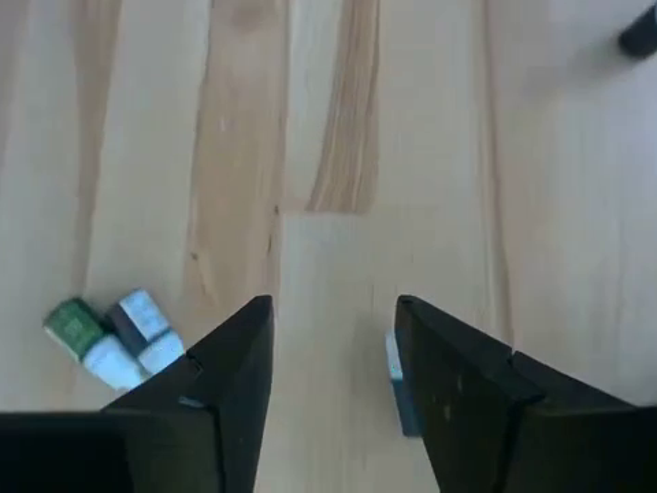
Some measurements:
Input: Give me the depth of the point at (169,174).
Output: roughly 0.204 metres
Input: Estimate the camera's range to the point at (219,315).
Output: roughly 0.194 metres
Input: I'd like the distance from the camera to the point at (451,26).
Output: roughly 0.227 metres
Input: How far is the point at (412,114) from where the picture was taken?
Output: roughly 0.217 metres
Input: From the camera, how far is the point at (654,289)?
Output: roughly 0.208 metres
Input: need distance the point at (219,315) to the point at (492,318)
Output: roughly 0.121 metres
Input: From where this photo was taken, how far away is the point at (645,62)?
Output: roughly 0.229 metres
